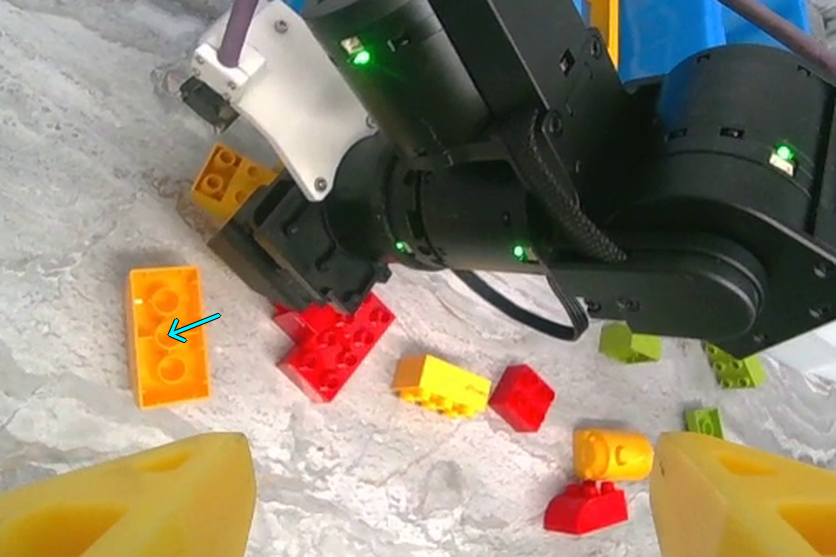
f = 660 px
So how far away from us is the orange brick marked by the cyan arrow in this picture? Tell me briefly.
Close to 30.7 centimetres.
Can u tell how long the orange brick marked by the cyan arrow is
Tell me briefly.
Roughly 6.5 centimetres.
